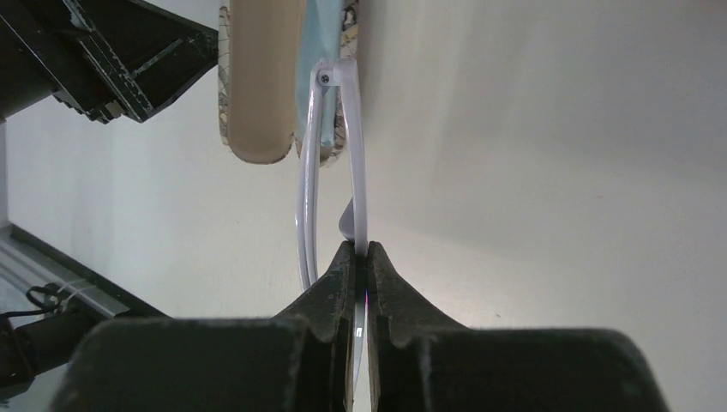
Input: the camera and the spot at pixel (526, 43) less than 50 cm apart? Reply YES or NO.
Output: YES
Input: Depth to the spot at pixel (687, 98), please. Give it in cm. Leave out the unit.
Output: 18.5
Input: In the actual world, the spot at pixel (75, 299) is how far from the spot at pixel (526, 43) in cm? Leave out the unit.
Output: 59.5
